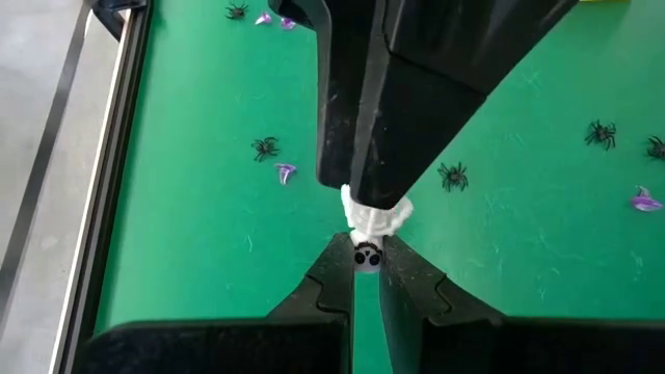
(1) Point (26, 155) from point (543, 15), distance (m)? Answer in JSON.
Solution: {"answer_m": 1.98}
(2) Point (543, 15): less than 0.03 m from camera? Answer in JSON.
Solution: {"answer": false}
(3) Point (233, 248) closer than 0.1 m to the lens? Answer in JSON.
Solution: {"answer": false}
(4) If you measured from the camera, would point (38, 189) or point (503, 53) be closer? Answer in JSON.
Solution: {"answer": "point (503, 53)"}
